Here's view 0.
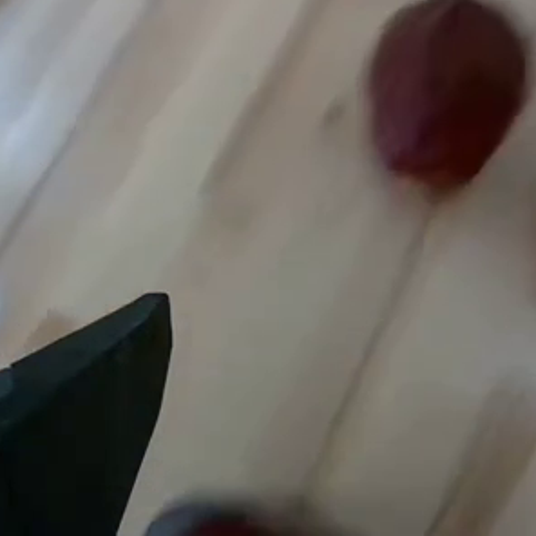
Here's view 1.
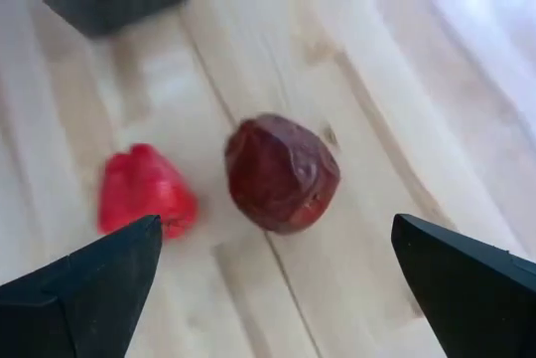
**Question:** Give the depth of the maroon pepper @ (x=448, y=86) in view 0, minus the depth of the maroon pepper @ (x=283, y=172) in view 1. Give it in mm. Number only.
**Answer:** 46

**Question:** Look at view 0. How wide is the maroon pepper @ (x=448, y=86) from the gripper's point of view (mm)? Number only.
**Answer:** 69

